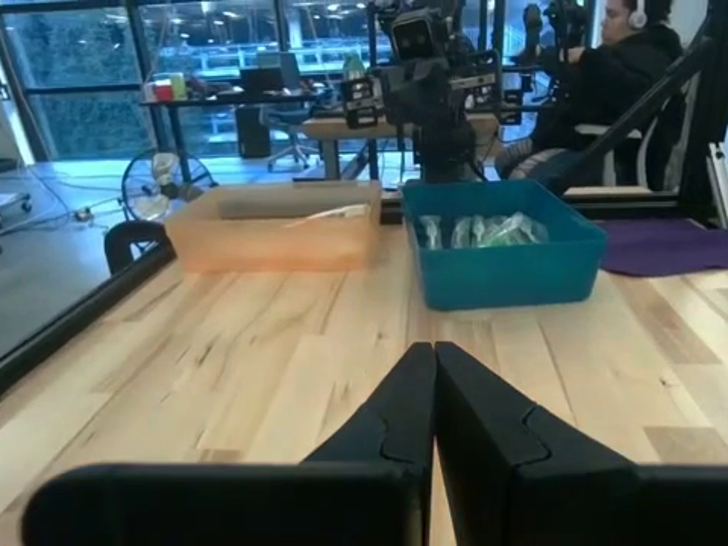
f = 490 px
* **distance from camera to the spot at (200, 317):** 51.4 centimetres.
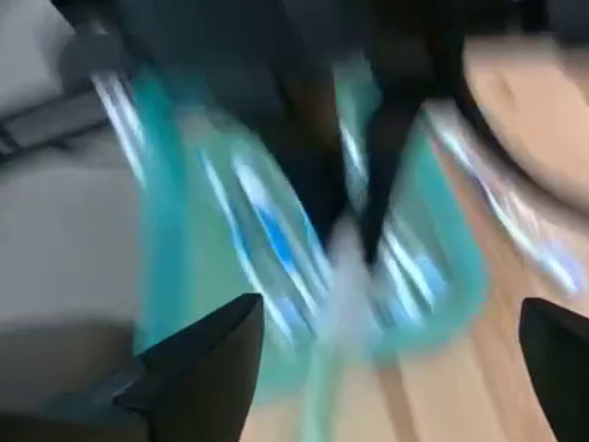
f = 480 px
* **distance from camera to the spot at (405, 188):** 32.4 centimetres.
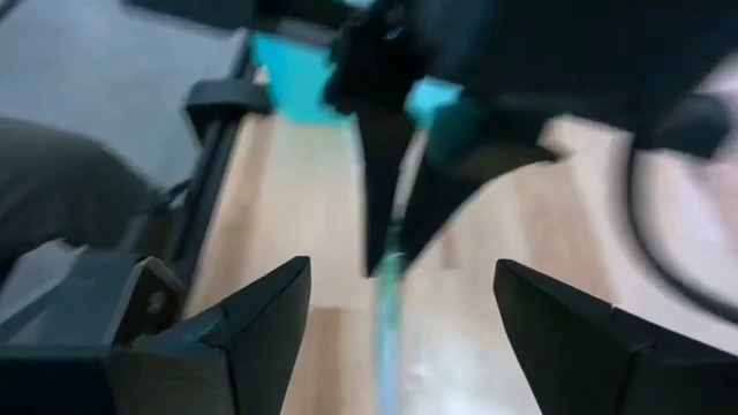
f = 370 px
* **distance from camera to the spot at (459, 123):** 12.3 centimetres.
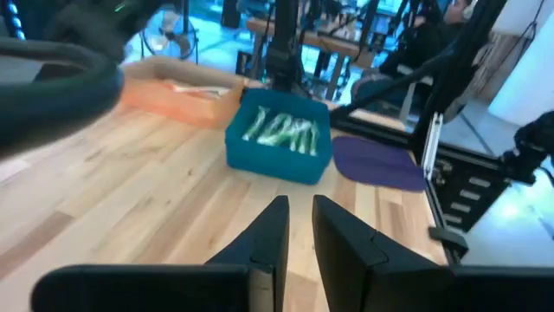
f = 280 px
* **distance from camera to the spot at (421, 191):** 55.5 centimetres.
